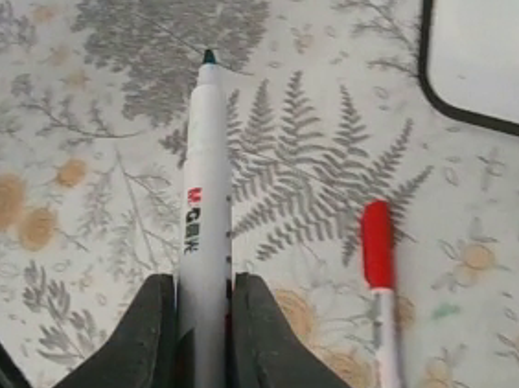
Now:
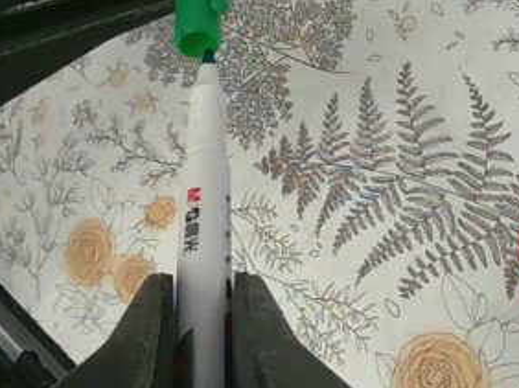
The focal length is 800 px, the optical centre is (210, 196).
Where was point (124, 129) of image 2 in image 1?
[53, 101]
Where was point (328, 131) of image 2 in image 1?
[226, 119]
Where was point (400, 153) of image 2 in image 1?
[280, 142]
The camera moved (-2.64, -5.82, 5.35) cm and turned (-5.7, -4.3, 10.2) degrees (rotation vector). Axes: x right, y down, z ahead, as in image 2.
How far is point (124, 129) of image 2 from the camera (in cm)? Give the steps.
In image 1: (53, 101)
Lens distortion: small
Corrected for the turn = (53, 101) rotated by (5.7, 4.3, -10.2) degrees = (91, 45)
Parallax in y = 45 - 129 = -84 px
Pixels from centre = 45 - 196 = -151 px
Depth = (focal length × move down - pixels from centre × move ahead) / parallax = (800 × (-5.82) - (-151) × 5.35) / (-84) = (-4656 - (-807.85)) / (-84) = -3848.15 / (-84) = 45.8 cm
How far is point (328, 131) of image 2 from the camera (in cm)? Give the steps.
In image 1: (226, 119)
Lens distortion: small
Corrected for the turn = (226, 119) rotated by (5.7, 4.3, -10.2) degrees = (265, 31)
Parallax in y = 31 - 131 = -100 px
Pixels from centre = 31 - 196 = -165 px
Depth = (focal length × move down - pixels from centre × move ahead) / parallax = (800 × (-5.82) - (-165) × 5.35) / (-100) = (-4656 - (-882.75)) / (-100) = -3773.25 / (-100) = 37.7 cm
